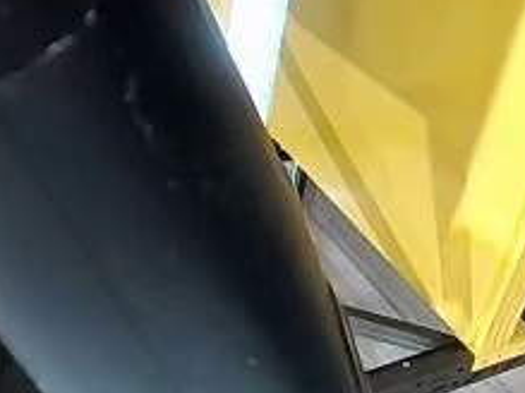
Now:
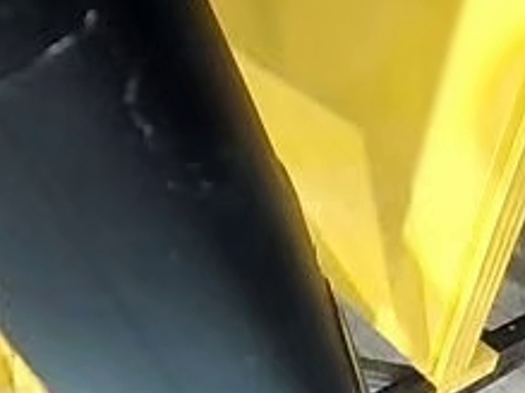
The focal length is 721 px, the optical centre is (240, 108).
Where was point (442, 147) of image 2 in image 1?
[496, 138]
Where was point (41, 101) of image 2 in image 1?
on the gripper
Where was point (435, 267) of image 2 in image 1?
[482, 247]
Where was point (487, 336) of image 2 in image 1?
out of view
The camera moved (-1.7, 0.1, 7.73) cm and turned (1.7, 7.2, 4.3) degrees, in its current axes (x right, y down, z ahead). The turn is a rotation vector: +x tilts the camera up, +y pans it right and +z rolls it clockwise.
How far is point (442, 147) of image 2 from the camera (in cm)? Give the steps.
In image 1: (496, 138)
Lens distortion: small
Corrected for the turn = (496, 138) rotated by (-1.7, -7.2, -4.3) degrees = (400, 143)
Parallax in x = 400 - 442 = -42 px
Pixels from centre = 400 - 240 = 160 px
Depth = (focal length · move right - pixels from centre · move ahead) / parallax = (721 · (-1.7) - 160 · 7.73) / (-42) = (-1225.7 - 1236.8) / (-42) = -2462.5 / (-42) = 58.6 cm
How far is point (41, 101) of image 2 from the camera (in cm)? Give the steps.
In image 1: it moves with the camera, so can't triangulate
Depth ≈ 5.9 cm
